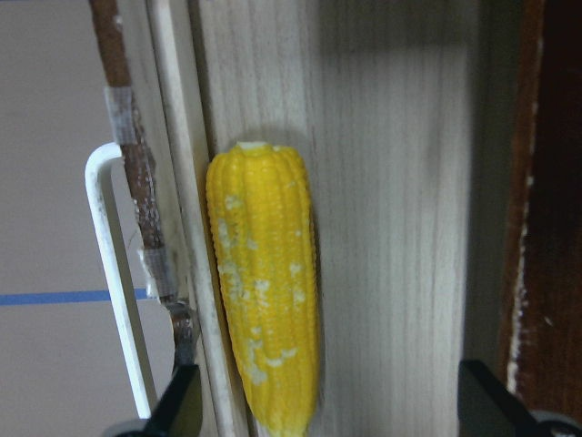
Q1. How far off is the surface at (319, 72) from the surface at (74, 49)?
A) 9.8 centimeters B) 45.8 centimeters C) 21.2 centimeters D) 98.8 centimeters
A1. C

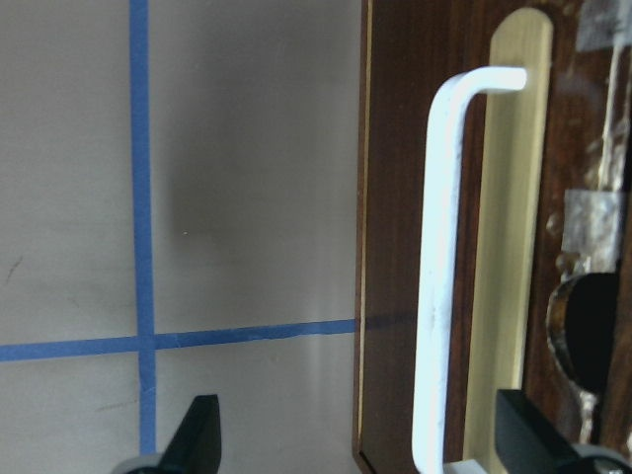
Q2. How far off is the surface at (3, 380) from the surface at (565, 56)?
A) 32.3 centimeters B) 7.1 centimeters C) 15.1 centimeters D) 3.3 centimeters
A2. A

